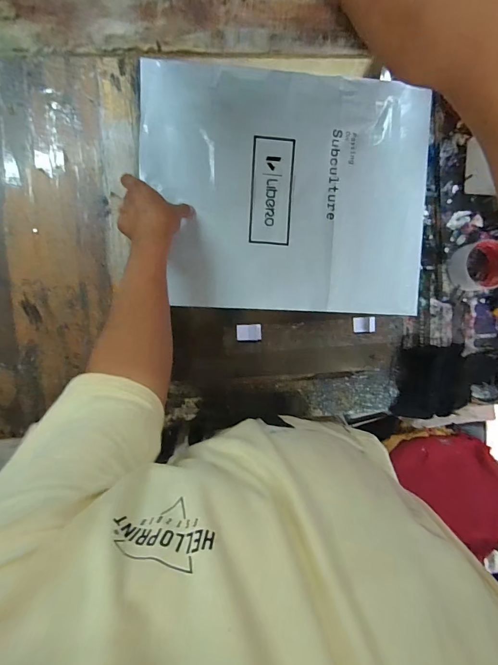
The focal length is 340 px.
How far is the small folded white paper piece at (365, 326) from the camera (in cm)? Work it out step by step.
Opposite edges: (352, 325), (375, 325)
Actual size: about 4.2 cm
Size in pixels = 375 - 352 = 23 px
Depth = focal length * actual size / size in pixels = 340 * 4.2 / 23 = 62.1 cm
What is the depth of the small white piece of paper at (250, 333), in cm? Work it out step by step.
Opposite edges: (236, 333), (261, 333)
Actual size: about 4.6 cm
Size in pixels = 261 - 236 = 25 px
Depth = focal length * actual size / size in pixels = 340 * 4.6 / 25 = 62.6 cm
